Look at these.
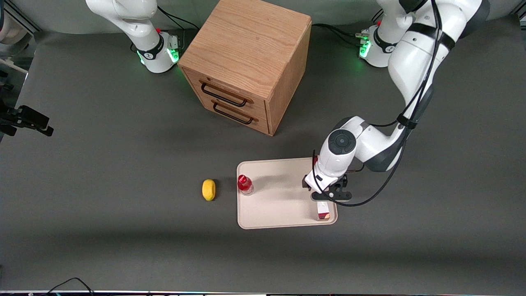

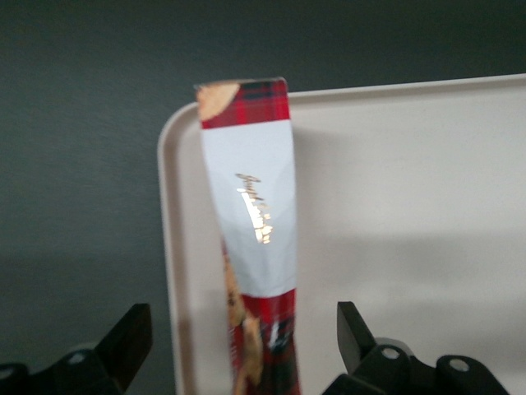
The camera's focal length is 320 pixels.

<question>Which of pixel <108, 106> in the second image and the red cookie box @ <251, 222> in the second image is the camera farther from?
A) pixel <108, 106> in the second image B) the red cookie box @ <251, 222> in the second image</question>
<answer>A</answer>
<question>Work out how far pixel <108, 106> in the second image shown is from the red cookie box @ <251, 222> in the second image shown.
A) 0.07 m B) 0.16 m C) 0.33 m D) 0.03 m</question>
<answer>B</answer>
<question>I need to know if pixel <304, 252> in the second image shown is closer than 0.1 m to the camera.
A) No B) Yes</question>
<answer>A</answer>
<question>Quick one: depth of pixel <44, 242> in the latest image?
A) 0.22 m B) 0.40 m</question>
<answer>A</answer>
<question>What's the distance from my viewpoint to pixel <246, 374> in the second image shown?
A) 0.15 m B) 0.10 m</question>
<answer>A</answer>
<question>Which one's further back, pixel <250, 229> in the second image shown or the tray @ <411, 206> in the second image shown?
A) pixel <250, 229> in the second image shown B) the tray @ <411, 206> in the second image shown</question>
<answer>B</answer>
